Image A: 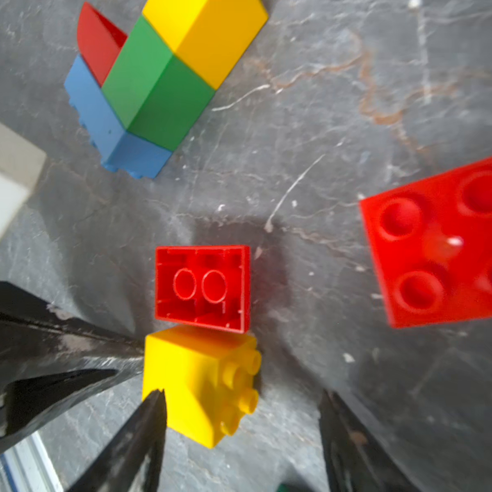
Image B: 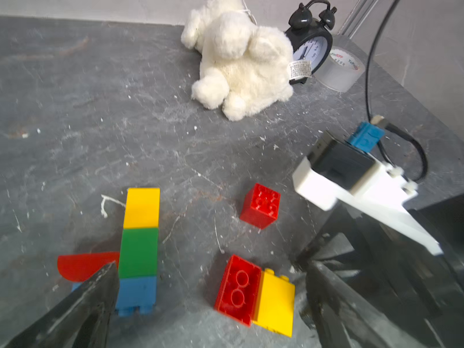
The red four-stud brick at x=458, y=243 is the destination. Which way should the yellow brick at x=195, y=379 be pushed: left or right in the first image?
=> Right.
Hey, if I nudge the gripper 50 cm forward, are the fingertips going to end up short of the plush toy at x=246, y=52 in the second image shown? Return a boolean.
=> False
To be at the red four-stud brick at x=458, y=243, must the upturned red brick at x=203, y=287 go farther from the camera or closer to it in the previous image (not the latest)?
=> Closer.
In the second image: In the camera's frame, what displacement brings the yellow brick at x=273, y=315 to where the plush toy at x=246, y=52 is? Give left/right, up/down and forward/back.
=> 0.7 cm to the left, 27.0 cm up and 9.9 cm forward.
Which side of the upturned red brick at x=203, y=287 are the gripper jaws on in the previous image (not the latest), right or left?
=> Right.
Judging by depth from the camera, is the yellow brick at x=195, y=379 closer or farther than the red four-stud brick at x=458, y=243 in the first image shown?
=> Farther.
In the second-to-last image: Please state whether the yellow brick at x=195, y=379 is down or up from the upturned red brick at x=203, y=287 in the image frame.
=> Down.
